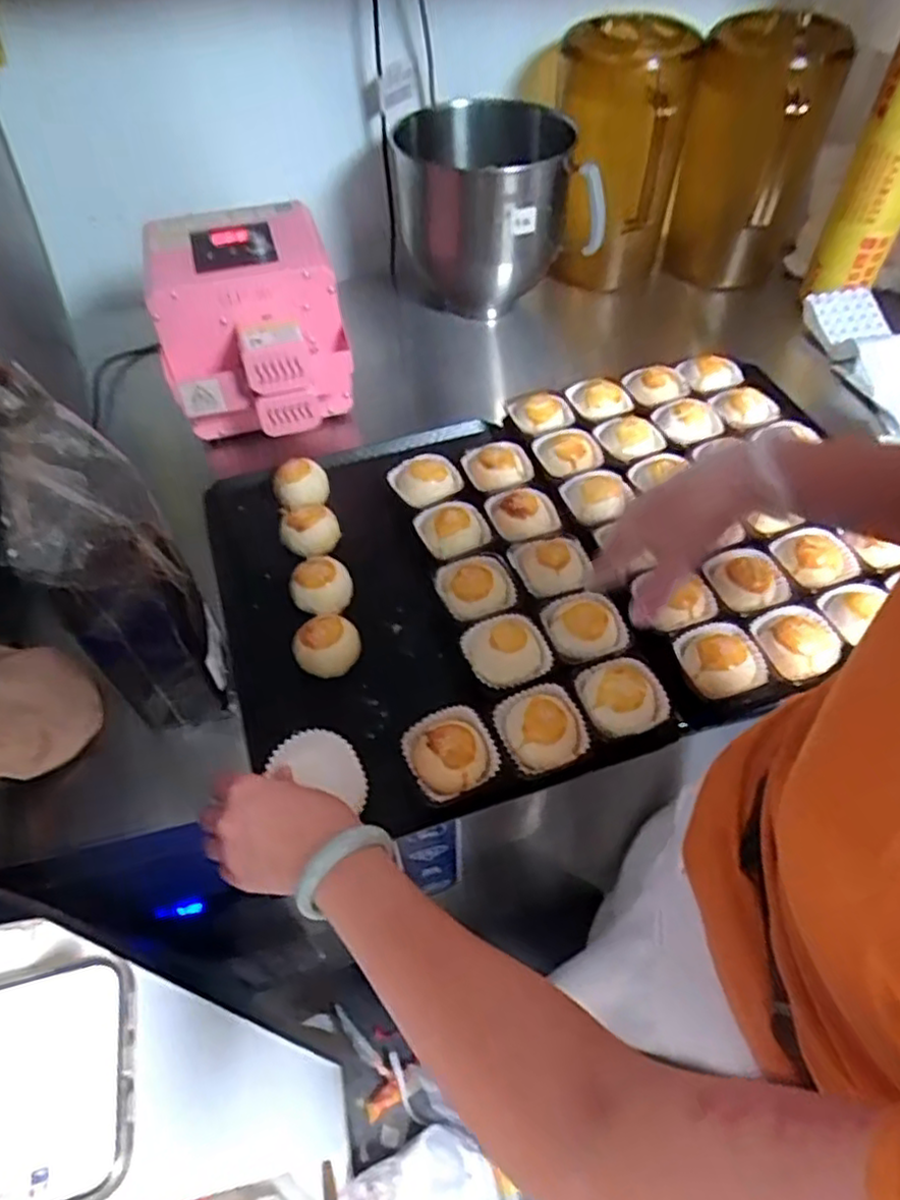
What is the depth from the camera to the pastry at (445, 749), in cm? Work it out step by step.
Opposite edges: (411, 772), (489, 733)
Physical span parallel to the image plane ~ 6.9 cm
Span in pixels = sqrt((489 - 411)**2 + (772 - 733)**2) = 87 px
Focal length ~ 690 px
Distance = focal length * physical span / span in pixels = 690 * 6.9 / 87 = 54.7 cm
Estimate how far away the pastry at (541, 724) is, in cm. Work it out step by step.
Opposite edges: (522, 691), (561, 768)
Physical span parallel to the image plane ~ 6.9 cm
Span in pixels = sqrt((561 - 522)**2 + (768 - 691)**2) = 86 px
Distance = focal length * physical span / span in pixels = 690 * 6.9 / 86 = 55.4 cm
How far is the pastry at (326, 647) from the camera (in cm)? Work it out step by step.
Opposite edges: (292, 647), (361, 647)
Physical span parallel to the image plane ~ 6.2 cm
Span in pixels = 361 - 292 = 69 px
Distance = focal length * physical span / span in pixels = 690 * 6.2 / 69 = 62.0 cm
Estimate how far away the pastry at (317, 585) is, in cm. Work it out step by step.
Opposite edges: (289, 585), (353, 585)
Physical span parallel to the image plane ~ 6.2 cm
Span in pixels = 353 - 289 = 64 px
Distance = focal length * physical span / span in pixels = 690 * 6.2 / 64 = 66.8 cm
